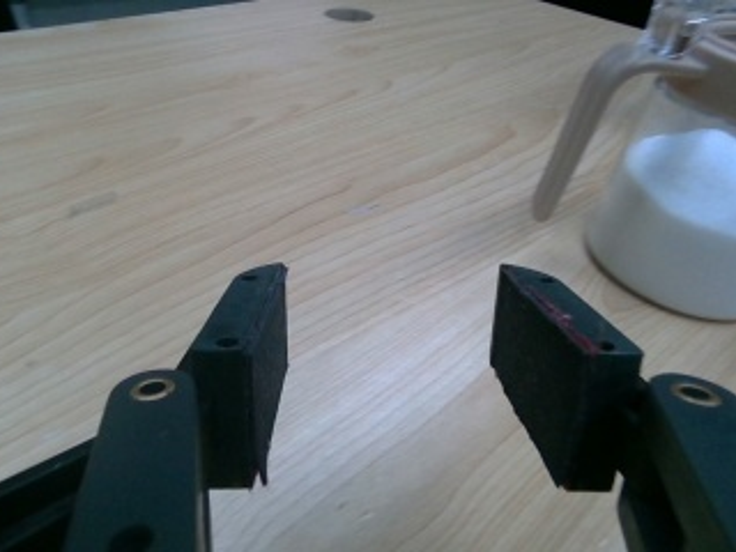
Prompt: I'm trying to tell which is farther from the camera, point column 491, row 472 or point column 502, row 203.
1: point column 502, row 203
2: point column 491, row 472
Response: 1

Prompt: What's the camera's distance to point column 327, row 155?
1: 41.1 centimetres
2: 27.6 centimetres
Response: 2

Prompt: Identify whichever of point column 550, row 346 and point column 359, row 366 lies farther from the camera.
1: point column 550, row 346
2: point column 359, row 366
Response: 2

